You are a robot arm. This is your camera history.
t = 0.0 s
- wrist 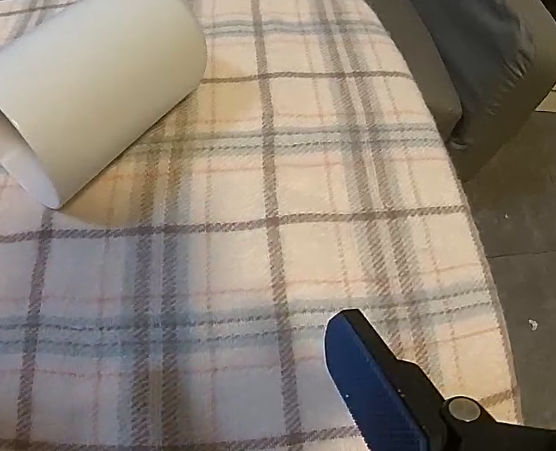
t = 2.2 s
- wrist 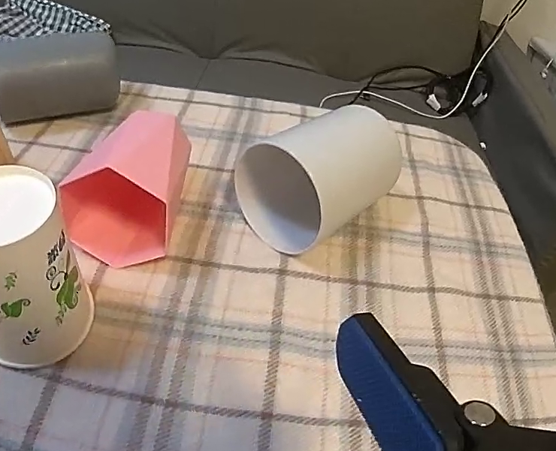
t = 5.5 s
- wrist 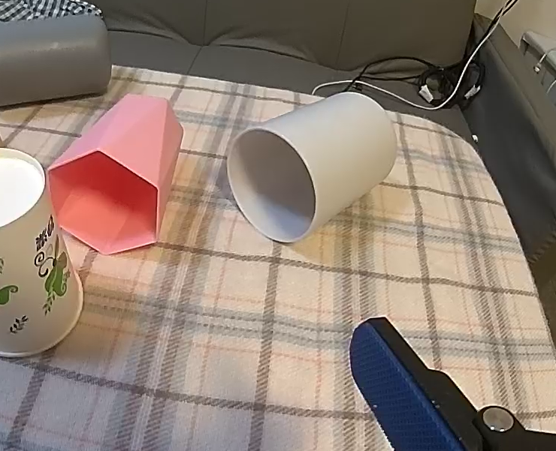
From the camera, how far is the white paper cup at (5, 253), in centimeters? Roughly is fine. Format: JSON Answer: {"estimate_cm": 15}
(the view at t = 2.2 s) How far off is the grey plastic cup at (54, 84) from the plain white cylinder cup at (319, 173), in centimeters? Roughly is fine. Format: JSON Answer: {"estimate_cm": 22}
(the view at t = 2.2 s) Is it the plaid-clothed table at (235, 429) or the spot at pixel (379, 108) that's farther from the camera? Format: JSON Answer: {"estimate": "spot at pixel (379, 108)"}
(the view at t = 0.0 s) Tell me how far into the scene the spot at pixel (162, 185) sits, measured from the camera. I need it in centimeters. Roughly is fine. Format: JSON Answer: {"estimate_cm": 21}
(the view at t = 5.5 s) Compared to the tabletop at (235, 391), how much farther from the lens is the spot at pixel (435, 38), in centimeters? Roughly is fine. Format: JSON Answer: {"estimate_cm": 69}
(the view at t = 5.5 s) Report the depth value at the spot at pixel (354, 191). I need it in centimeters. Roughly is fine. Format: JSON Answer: {"estimate_cm": 28}
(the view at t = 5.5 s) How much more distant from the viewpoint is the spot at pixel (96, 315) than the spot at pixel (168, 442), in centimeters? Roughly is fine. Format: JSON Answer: {"estimate_cm": 4}
